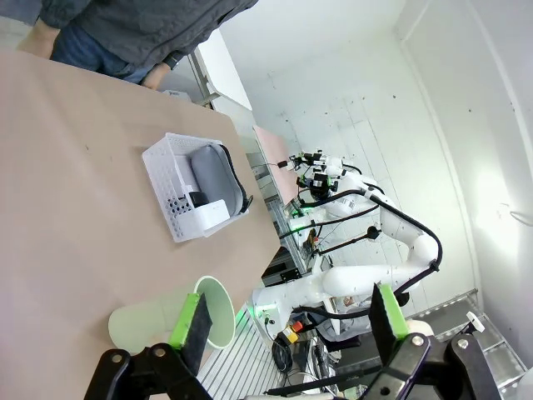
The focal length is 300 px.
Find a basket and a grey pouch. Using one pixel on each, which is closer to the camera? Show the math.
Basket: pixel (167, 162), depth ≈ 54.8 cm
Grey pouch: pixel (211, 164), depth ≈ 73.2 cm
Depths: 54.8 < 73.2
Closer to the camera: basket
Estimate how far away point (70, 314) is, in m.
0.300
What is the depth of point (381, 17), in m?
2.387
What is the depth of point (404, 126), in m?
2.975
